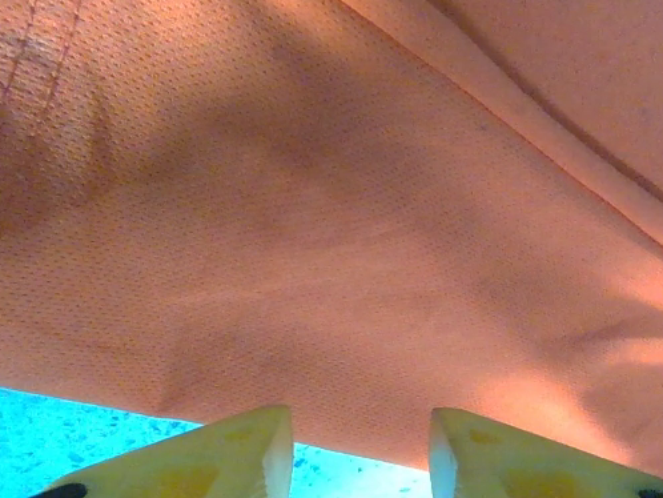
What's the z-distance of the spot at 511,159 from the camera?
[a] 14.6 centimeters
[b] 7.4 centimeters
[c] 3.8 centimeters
a
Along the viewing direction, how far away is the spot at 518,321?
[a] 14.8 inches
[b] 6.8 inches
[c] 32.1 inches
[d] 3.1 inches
b
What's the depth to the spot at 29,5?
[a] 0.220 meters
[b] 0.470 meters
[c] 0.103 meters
c
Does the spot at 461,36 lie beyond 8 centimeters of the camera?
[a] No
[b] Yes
b
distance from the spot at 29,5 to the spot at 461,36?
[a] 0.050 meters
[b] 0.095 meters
b
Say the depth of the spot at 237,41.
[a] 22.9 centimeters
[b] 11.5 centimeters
b
